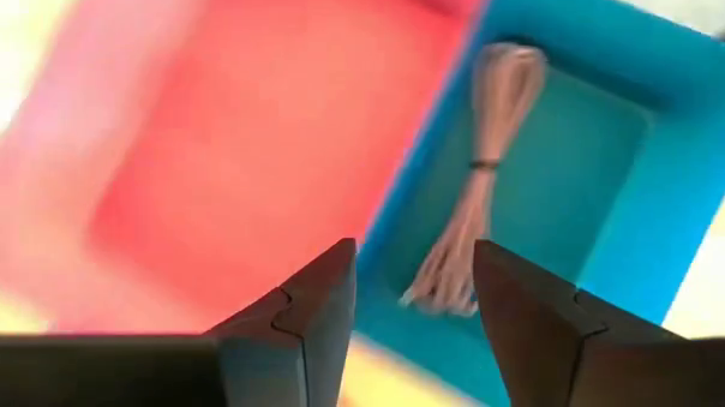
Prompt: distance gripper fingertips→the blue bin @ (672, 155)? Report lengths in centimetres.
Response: 18.8 cm

